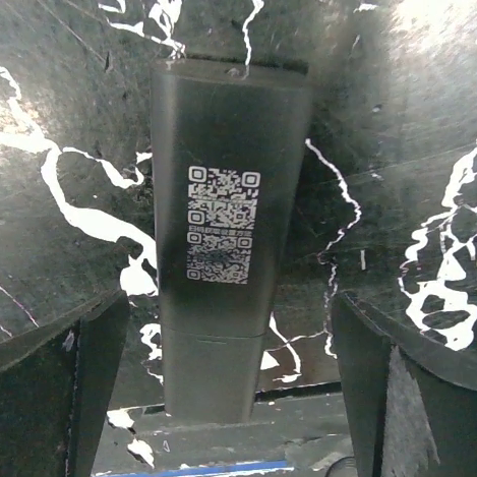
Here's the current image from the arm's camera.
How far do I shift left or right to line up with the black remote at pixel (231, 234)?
Right 0.2cm

